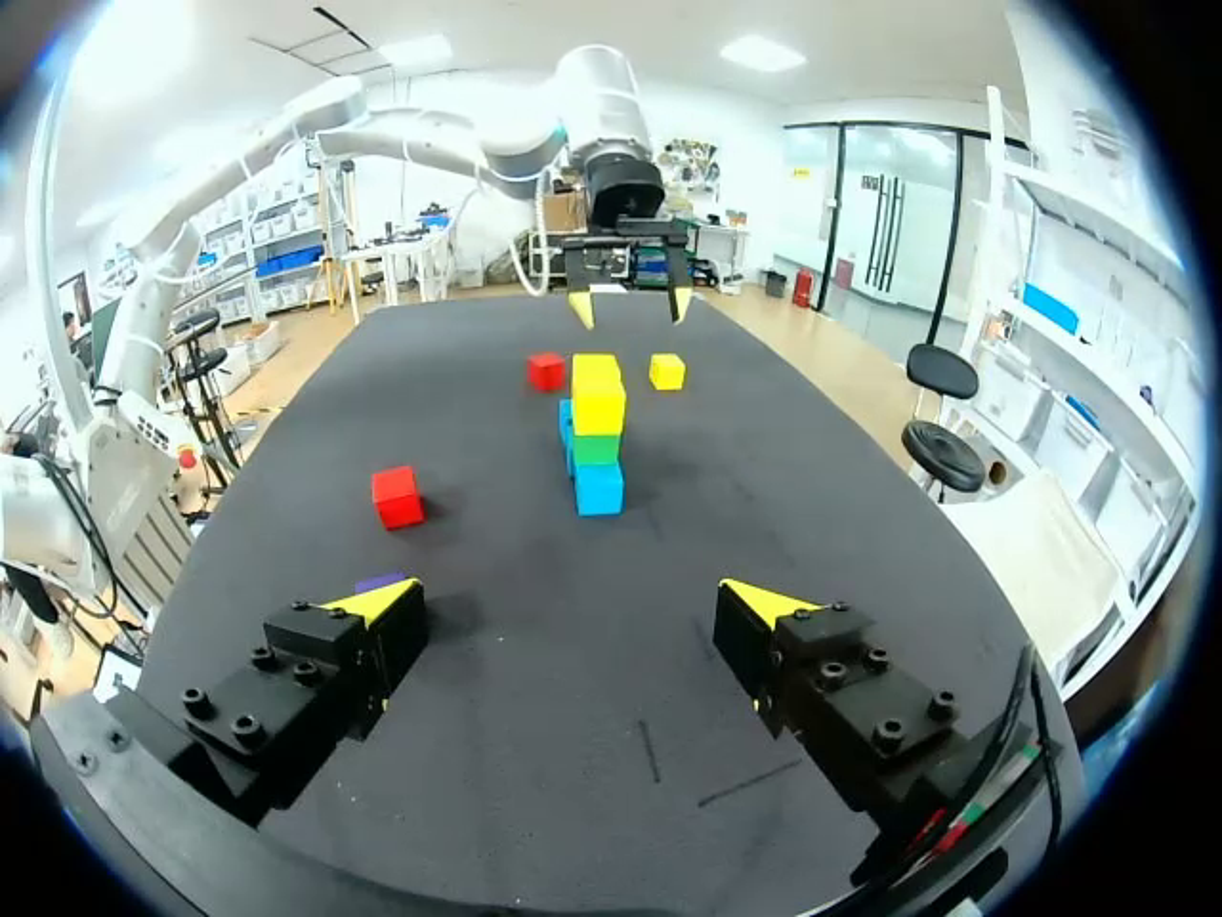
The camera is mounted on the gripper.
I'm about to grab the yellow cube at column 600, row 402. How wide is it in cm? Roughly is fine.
3 cm
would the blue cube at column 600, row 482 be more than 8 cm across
no
